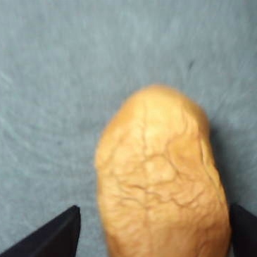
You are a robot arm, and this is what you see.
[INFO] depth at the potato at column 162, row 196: 4.3 inches
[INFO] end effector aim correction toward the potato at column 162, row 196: 0.1 inches to the right, 0.6 inches up
